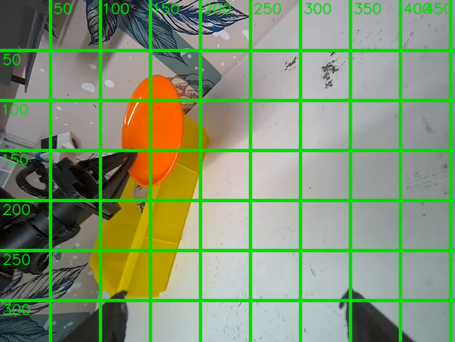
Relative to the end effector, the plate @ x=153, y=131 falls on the left.
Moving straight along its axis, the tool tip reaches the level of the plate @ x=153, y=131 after 271 mm.
